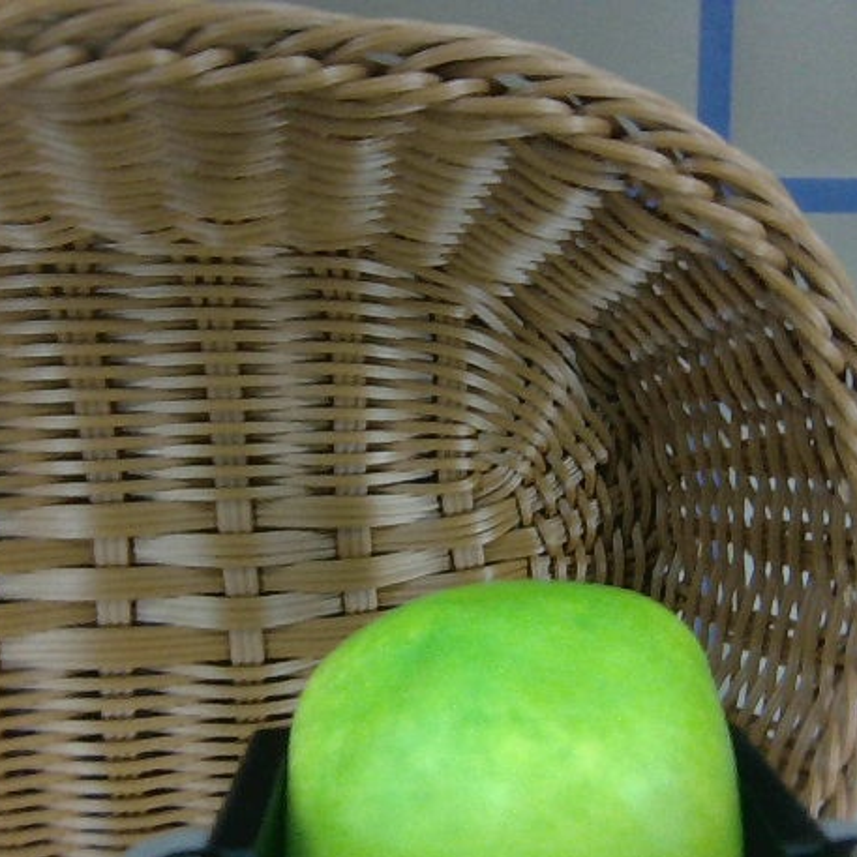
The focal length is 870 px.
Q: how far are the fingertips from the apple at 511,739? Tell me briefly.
The separation between the fingertips and the apple at 511,739 measures 1.0 inches.
